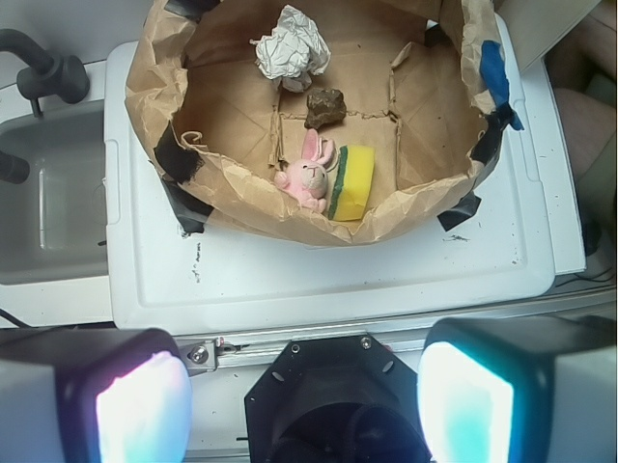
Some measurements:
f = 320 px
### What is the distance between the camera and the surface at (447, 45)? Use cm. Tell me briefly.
It's roughly 28.1 cm from the lens.

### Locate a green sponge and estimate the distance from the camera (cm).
(351, 181), 25.1 cm

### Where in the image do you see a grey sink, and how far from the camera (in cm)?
(47, 193), 37.5 cm

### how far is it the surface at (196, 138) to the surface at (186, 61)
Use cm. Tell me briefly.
Somewhere around 16.9 cm.

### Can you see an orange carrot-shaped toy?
No

